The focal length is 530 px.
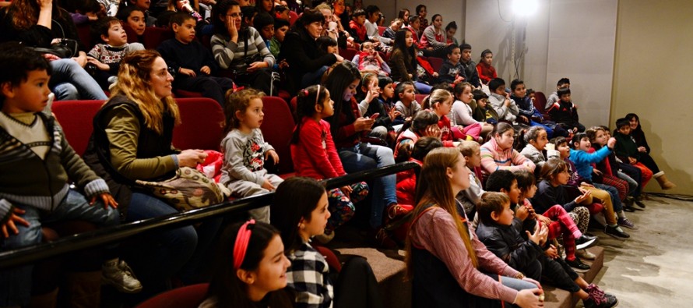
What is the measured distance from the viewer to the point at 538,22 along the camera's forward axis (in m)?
8.33

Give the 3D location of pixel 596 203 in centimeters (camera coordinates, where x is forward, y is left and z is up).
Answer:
(501, -237, -47)

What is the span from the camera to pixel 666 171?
7562mm

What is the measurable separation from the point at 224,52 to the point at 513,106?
4.06 metres

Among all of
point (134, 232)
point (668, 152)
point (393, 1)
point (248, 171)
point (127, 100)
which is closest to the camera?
point (134, 232)

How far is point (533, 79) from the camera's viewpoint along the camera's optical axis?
8.53m

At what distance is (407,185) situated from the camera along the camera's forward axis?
314cm

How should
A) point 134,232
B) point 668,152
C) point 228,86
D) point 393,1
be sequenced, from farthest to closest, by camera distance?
point 393,1
point 668,152
point 228,86
point 134,232

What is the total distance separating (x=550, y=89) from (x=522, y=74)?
52cm

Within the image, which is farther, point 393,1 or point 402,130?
point 393,1

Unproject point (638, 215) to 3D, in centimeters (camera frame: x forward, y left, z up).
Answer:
(607, -336, -71)

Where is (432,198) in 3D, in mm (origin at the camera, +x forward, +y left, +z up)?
(2137, -348, -180)

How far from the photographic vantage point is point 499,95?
6.49 m

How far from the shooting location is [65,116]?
221cm

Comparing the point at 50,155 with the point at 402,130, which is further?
the point at 402,130

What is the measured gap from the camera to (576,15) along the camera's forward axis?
7984mm

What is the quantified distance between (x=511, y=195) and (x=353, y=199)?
107cm

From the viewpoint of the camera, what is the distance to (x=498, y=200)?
2.76m

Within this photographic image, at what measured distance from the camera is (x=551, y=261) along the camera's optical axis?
3084mm

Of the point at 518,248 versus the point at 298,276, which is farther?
the point at 518,248

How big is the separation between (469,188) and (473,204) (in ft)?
0.53

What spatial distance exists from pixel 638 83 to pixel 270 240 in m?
7.80

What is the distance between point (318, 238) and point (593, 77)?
266 inches
